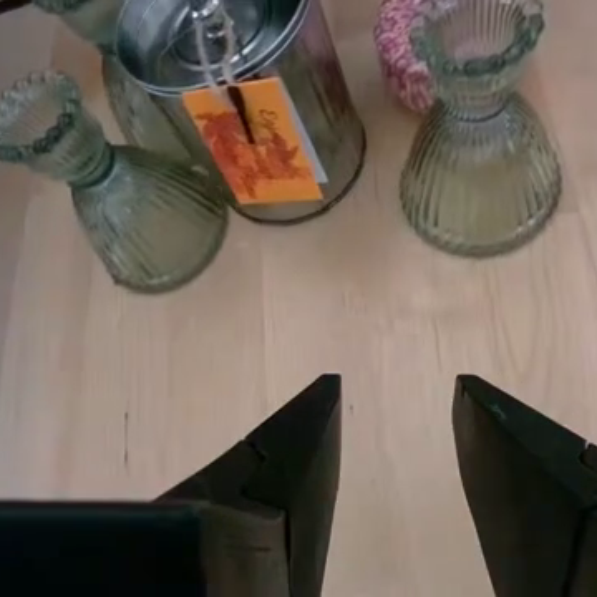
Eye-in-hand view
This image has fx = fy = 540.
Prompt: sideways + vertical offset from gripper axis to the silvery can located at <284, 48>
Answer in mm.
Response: Left 32 mm; up 75 mm.

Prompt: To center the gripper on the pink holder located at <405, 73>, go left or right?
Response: Right.

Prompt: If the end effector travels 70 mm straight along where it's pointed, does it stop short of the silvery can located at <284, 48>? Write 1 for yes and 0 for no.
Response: 1

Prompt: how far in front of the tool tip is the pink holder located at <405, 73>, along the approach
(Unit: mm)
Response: 153 mm.

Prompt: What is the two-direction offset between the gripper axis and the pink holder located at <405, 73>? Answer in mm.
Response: Right 15 mm; up 70 mm.

